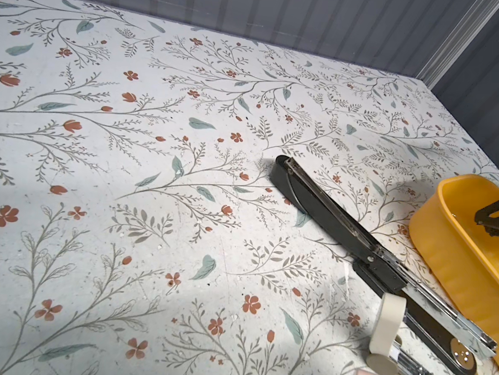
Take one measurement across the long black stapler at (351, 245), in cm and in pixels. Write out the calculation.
True size ≈ 27.7 cm
Edges: (271, 172), (472, 355)
Apparent size = √((472 - 271)² + (355 - 172)²) = 272 px
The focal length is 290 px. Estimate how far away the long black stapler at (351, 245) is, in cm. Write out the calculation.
Distance from the camera = focal length · true size / apparent size = 290 · 27.7 / 272 = 29.5 cm
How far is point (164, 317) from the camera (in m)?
0.22
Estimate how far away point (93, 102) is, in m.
0.30
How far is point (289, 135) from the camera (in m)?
0.40
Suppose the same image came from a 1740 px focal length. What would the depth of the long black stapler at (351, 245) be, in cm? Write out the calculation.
Distance from the camera = focal length · true size / apparent size = 1740 · 27.7 / 272 = 177.2 cm
